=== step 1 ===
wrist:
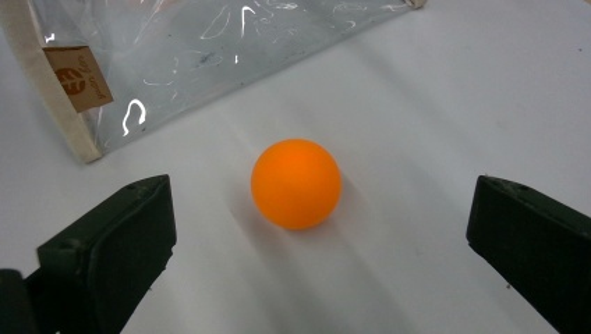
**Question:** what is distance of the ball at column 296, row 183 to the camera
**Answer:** Somewhere near 0.118 meters.

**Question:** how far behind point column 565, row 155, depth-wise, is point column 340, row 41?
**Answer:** Point column 340, row 41 sits 0.043 meters further back.

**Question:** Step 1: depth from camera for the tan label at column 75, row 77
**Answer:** Its depth is about 0.141 meters.

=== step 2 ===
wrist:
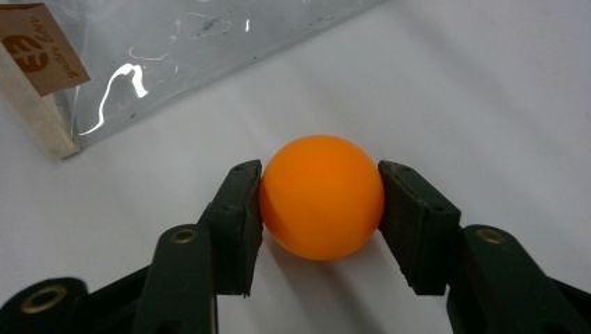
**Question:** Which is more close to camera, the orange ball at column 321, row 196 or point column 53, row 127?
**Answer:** The closer one is the orange ball at column 321, row 196.

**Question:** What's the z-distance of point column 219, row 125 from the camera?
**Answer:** About 0.135 meters.

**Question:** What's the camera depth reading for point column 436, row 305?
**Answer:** That's 0.105 meters.

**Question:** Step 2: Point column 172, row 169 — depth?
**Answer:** It's 0.128 meters away.

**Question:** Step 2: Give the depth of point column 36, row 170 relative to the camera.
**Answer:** I'd estimate 0.129 meters.

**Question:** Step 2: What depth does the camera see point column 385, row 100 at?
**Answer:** 0.138 meters or so.

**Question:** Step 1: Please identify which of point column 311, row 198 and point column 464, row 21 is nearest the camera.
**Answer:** Looks like point column 311, row 198.

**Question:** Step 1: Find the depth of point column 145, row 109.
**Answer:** That's 0.180 meters.

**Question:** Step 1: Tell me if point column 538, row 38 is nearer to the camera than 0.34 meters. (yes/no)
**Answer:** Yes

